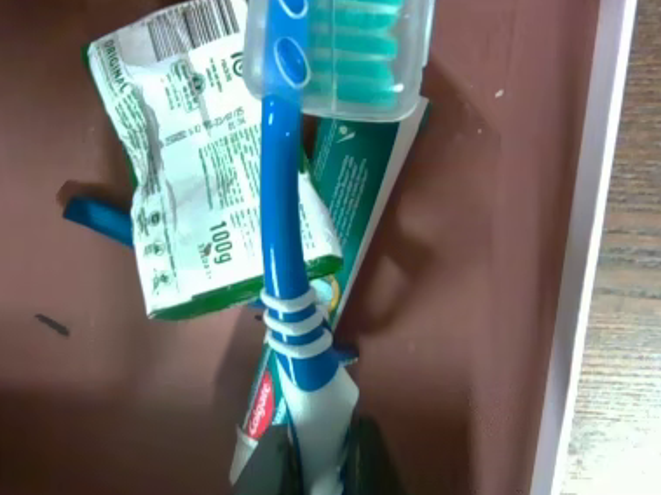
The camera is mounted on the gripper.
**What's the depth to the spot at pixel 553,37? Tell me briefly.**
17.9 cm or so.

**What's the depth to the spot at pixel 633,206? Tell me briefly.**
Looks like 18.6 cm.

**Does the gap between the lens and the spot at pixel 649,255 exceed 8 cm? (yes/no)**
yes

